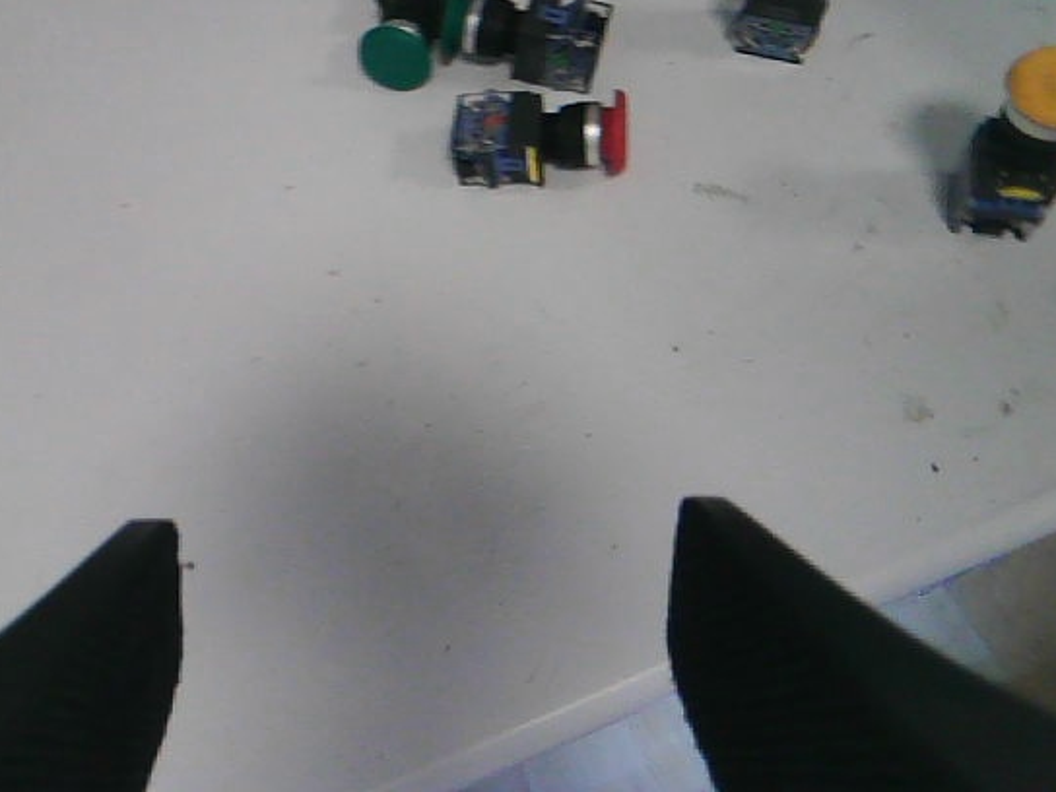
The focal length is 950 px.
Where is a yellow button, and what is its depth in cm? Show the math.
Position in the image: (1041, 74)
Endpoints: (1039, 49), (1039, 125)
Size in the image = 125 - 49 = 76 px
Real size ≈ 3.0 cm
Distance from the camera = focal length × real size / size in the image = 950 × 3.0 / 76 = 37.5 cm
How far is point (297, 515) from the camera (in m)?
0.367
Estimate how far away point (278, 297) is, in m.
0.416
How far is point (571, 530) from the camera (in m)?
0.353
